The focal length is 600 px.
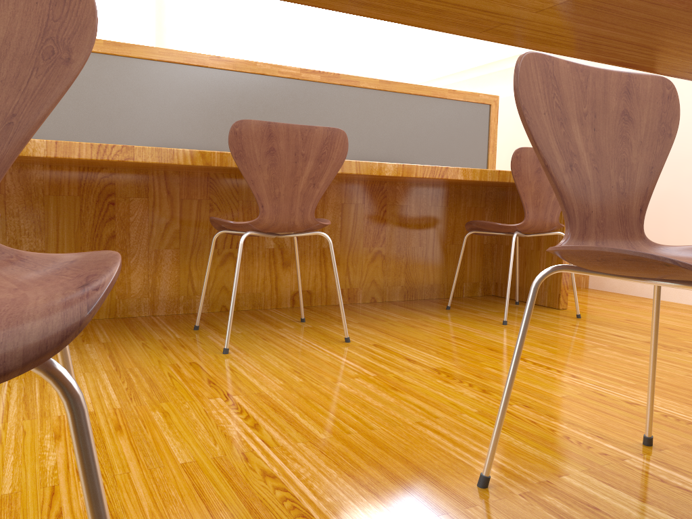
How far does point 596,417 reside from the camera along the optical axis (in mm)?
1305

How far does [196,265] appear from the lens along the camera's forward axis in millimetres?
2375

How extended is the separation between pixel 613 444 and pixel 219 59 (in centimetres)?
196

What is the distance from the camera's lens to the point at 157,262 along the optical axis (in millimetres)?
2302

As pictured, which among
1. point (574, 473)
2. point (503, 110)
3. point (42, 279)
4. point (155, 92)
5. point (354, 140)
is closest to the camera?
point (42, 279)

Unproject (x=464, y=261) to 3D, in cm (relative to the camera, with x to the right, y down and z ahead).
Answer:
(59, 1, 300)

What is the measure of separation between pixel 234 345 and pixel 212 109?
3.38ft

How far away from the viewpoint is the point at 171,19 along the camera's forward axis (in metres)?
4.96

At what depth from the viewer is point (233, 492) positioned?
0.92 meters

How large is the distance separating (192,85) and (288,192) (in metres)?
0.82

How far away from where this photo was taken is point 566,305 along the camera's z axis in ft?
8.94

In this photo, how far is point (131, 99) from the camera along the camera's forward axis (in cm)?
225

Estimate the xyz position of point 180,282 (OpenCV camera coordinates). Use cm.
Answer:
(-65, 9, 235)

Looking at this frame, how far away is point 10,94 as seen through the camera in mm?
589

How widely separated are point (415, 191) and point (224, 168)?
3.59 ft

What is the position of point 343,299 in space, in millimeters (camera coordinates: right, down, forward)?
(-11, 178, 2697)

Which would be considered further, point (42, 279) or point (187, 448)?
point (187, 448)

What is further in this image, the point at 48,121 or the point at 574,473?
the point at 48,121

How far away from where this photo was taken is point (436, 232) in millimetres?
2902

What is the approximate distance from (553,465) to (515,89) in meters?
0.64

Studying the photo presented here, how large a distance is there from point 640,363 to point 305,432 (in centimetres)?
114

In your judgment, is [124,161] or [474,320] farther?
[474,320]

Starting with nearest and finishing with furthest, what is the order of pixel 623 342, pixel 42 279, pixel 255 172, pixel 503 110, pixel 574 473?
pixel 42 279
pixel 574 473
pixel 255 172
pixel 623 342
pixel 503 110
